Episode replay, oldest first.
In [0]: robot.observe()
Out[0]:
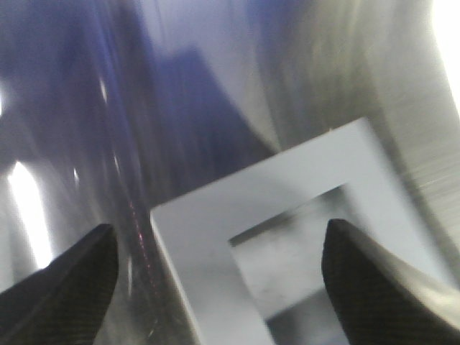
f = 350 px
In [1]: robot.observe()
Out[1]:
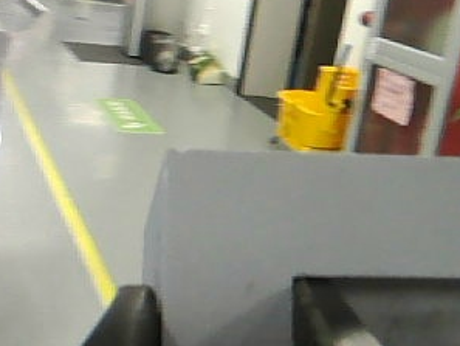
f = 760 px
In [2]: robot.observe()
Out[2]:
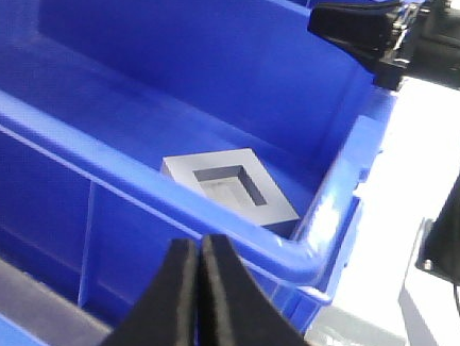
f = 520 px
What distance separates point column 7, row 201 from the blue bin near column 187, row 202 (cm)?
It comes to 16.8 centimetres.

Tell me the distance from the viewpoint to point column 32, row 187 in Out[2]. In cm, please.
The depth is 35.6 centimetres.

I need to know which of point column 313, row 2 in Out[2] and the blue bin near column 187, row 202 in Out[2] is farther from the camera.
My answer is point column 313, row 2 in Out[2].

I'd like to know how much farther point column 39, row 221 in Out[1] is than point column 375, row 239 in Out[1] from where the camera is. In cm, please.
Point column 39, row 221 in Out[1] sits 279.4 centimetres further back.

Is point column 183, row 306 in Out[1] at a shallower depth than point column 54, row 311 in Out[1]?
yep

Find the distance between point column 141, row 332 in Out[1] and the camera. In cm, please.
10.0 centimetres from the camera.

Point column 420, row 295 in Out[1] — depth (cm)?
Depth: 12.9 centimetres.

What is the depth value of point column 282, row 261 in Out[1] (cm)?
Estimated at 11.9 centimetres.

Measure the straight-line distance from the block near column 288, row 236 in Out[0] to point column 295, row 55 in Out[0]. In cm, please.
That's roughly 13.2 centimetres.

